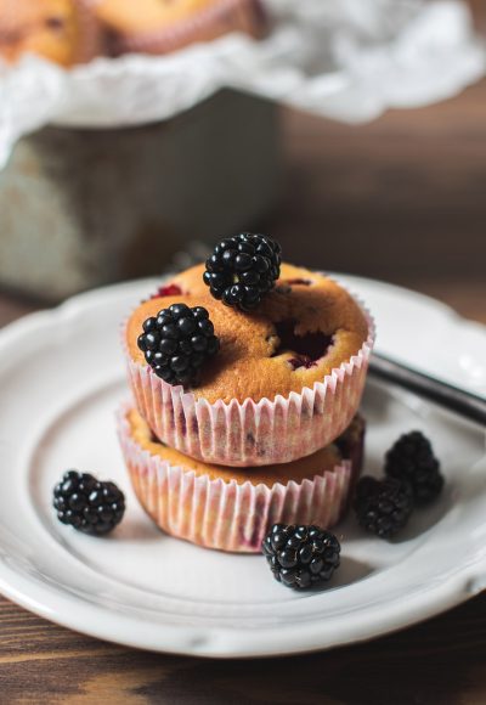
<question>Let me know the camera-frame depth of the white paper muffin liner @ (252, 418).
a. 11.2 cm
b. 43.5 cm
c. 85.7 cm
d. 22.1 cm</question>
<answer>b</answer>
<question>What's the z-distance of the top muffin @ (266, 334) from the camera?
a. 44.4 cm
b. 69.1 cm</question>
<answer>a</answer>
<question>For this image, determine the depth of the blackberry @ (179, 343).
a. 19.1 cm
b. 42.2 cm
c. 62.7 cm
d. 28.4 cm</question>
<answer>b</answer>
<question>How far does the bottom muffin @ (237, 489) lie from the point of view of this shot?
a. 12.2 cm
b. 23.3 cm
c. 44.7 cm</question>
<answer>c</answer>
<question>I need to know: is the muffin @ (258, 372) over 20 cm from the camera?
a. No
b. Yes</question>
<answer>b</answer>
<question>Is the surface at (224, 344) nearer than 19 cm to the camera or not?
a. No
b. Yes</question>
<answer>a</answer>
